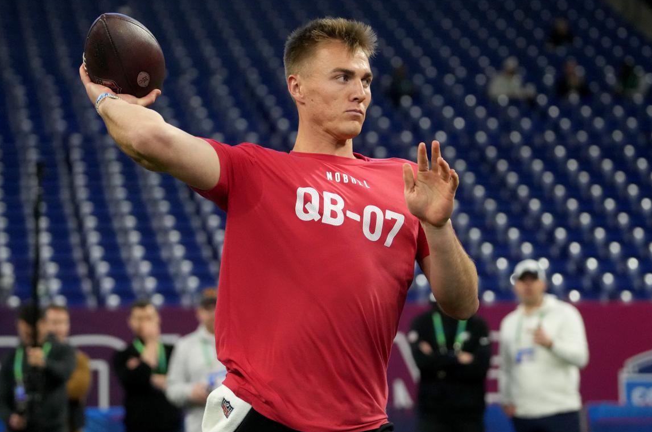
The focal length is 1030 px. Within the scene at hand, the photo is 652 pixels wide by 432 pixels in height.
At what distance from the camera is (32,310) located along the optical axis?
7.25 metres

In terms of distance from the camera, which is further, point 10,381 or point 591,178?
point 591,178

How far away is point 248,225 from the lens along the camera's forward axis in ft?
8.93

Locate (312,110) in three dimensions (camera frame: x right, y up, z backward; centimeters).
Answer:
(-4, 30, -292)

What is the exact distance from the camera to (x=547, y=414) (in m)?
7.33

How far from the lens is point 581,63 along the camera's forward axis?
18941mm

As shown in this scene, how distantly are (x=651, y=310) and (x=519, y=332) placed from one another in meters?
3.08

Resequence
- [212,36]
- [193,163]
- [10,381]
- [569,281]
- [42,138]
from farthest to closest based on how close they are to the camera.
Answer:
1. [212,36]
2. [42,138]
3. [569,281]
4. [10,381]
5. [193,163]

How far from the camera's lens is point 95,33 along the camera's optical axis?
288 centimetres

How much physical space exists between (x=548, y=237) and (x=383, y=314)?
11528 mm

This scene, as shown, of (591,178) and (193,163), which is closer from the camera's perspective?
(193,163)

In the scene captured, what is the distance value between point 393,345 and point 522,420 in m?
2.28

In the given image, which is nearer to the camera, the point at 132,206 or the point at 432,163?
the point at 432,163

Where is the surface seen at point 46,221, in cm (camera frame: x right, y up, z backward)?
(-364, -7, -1331)

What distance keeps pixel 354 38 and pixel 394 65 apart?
15.3m

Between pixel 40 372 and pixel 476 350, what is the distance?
308 centimetres

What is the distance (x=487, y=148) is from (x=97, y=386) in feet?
27.8

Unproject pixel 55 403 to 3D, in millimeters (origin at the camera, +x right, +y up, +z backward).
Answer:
(-1933, -1338, -7308)

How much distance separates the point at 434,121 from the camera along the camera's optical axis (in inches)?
653

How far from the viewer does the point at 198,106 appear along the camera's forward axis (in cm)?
1630

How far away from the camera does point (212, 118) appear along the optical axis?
1593 centimetres

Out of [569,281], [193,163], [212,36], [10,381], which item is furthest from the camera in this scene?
[212,36]

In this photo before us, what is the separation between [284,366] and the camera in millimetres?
2627
